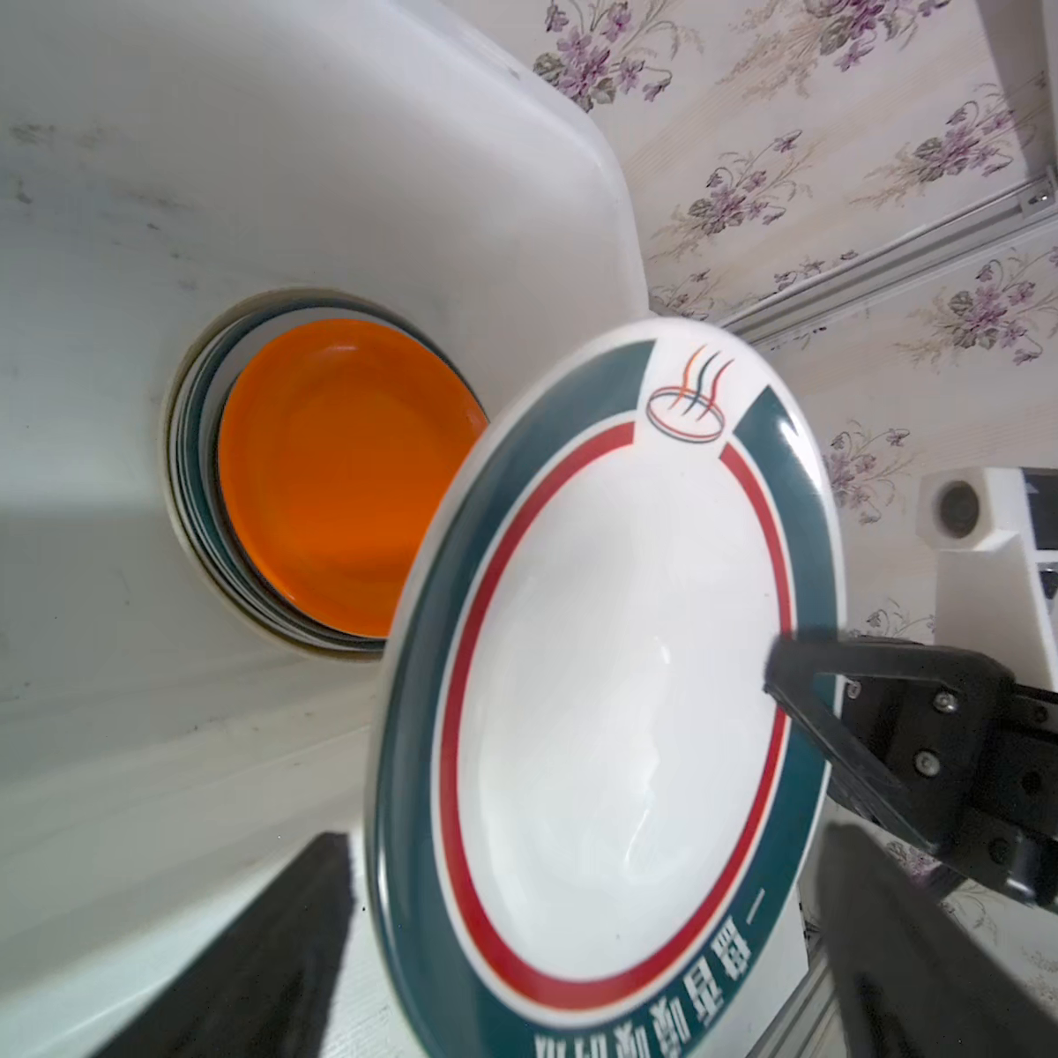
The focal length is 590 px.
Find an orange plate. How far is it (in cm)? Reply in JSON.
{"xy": [351, 428], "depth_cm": 29.8}
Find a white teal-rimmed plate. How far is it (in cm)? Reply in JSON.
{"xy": [598, 784], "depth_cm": 16.9}
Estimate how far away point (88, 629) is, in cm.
24.7
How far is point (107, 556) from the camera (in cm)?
25.6
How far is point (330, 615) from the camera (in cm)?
26.8
